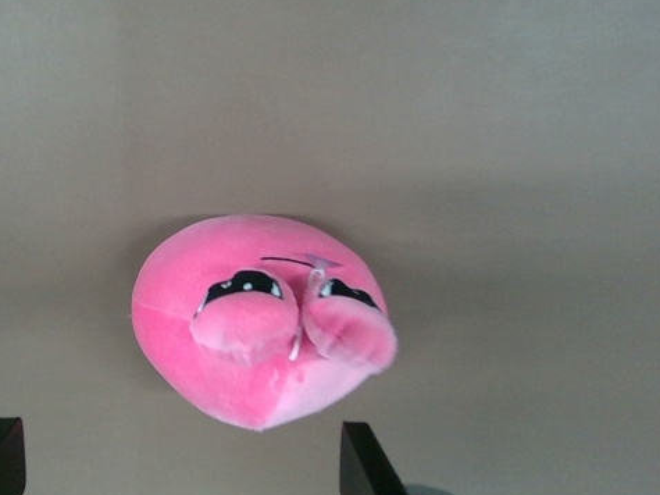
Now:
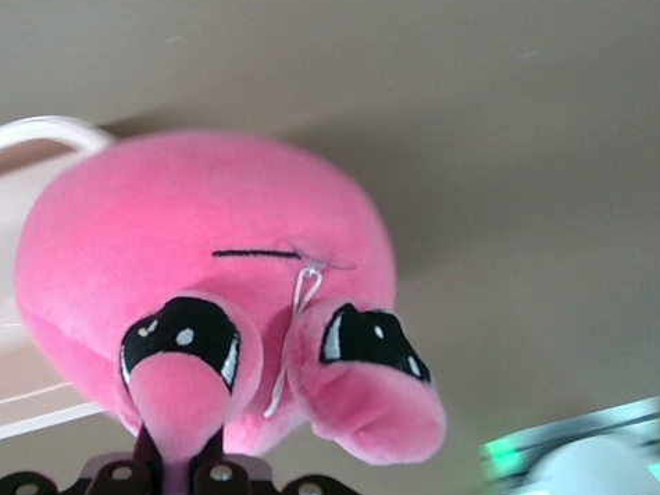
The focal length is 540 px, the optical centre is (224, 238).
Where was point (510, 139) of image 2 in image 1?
hidden
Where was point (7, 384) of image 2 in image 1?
out of view
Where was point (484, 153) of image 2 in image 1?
[164, 385]
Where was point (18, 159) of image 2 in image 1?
out of view
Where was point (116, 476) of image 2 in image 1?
on the gripper
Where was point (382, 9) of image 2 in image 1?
[80, 215]
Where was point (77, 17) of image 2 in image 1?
out of view
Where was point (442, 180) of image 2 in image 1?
[116, 398]
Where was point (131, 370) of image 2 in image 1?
moved
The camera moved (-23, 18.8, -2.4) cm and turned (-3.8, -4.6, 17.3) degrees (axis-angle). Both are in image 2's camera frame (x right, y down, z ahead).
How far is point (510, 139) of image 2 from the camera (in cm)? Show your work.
Same point in image 1: hidden, so can't triangulate
Estimated depth ≈ 51.5 cm
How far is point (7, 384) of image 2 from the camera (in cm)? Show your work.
Same point in image 1: out of view, so can't triangulate
Estimated depth ≈ 54.2 cm
